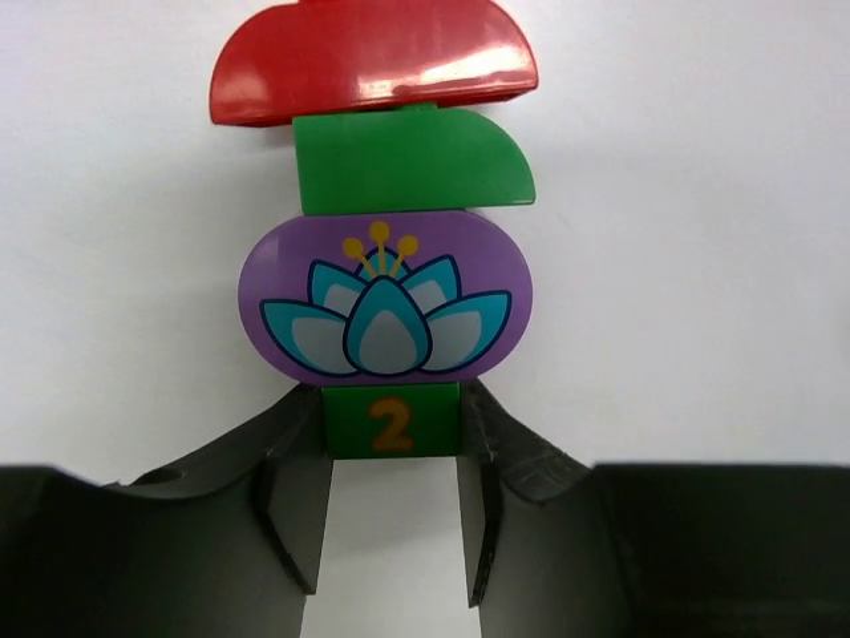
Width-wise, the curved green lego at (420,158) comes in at 1.9 centimetres.
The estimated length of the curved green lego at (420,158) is 4.4 centimetres.
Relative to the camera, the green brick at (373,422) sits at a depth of 12.7 centimetres.
